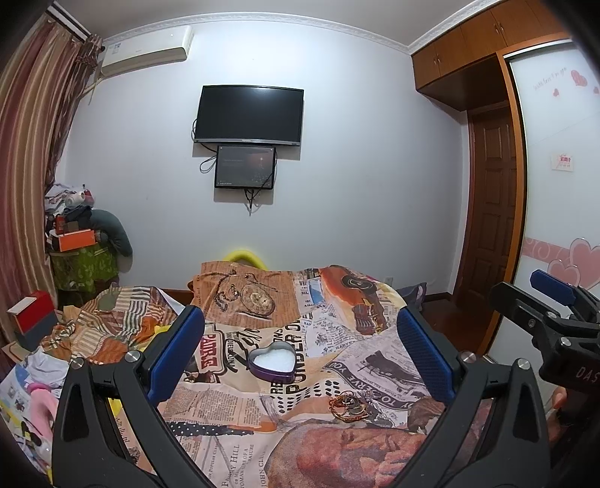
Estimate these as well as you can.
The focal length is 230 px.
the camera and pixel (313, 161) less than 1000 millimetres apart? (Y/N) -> N
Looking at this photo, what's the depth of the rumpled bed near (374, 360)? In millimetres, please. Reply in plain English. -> The estimated depth of the rumpled bed near (374, 360) from the camera is 430 millimetres.
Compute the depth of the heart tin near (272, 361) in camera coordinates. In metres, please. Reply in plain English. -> The range from the camera to the heart tin near (272, 361) is 0.424 metres.
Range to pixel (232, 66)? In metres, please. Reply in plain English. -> The range from the camera to pixel (232, 66) is 1.318 metres.
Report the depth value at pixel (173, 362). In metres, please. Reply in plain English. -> Seen from the camera, pixel (173, 362) lies at a depth of 0.072 metres.
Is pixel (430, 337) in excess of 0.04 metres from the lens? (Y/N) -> Y
